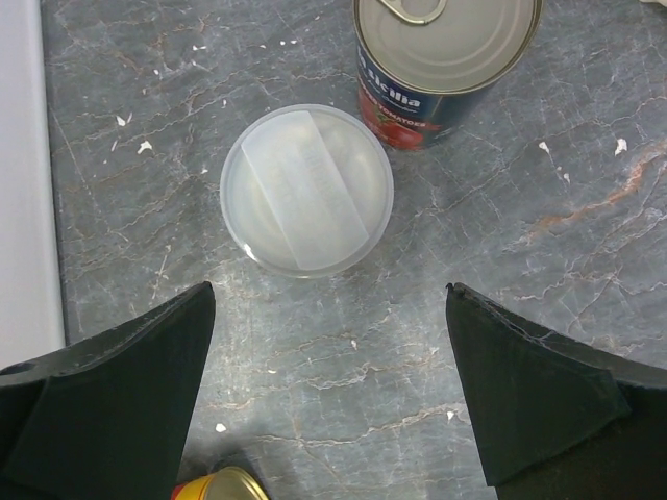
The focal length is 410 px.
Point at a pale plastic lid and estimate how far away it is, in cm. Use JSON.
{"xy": [306, 181], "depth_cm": 15.2}
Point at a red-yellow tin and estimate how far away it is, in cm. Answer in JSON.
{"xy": [232, 483], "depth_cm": 25.5}
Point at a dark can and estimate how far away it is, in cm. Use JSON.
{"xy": [431, 56], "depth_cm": 16.4}
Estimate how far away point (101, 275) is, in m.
0.287
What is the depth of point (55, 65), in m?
0.285
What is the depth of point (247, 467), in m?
0.282
